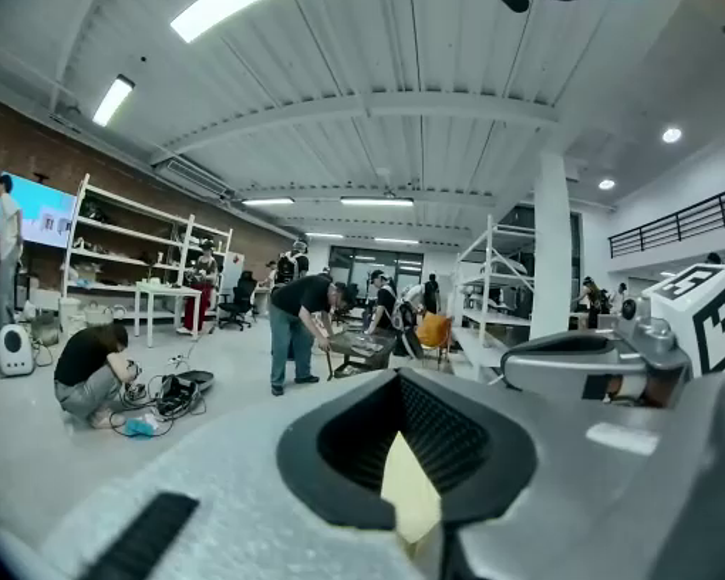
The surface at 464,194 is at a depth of 3.097 m.
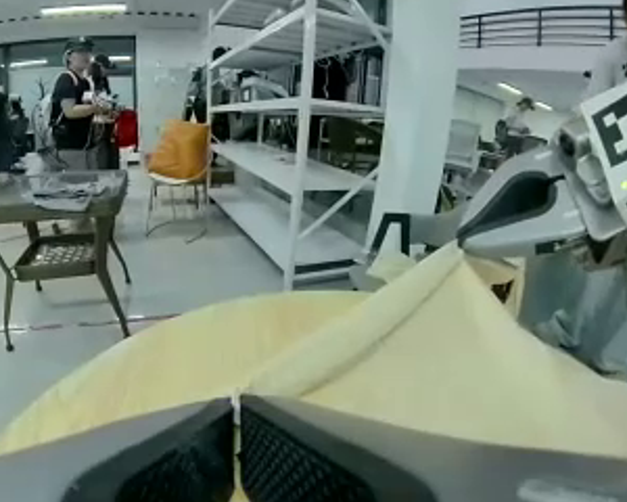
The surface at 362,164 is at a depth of 2.481 m.
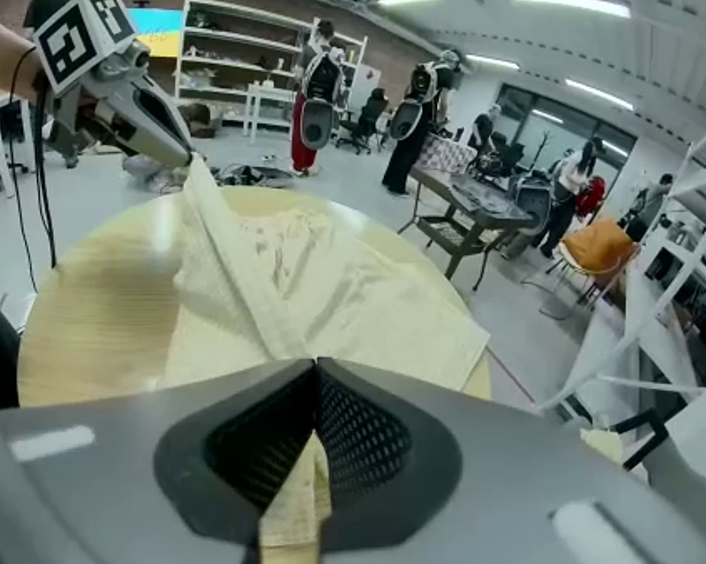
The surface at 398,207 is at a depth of 2.620 m.
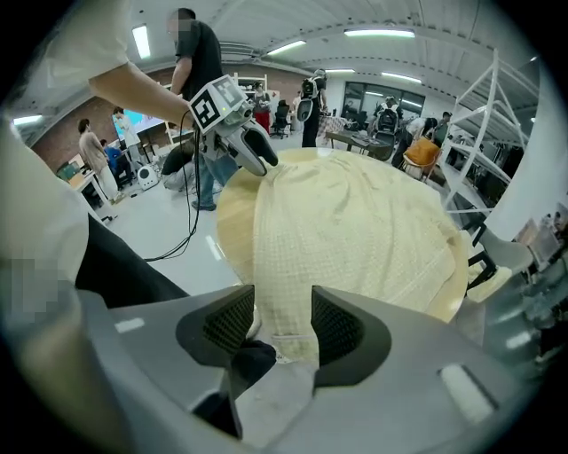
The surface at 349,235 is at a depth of 0.182 m.
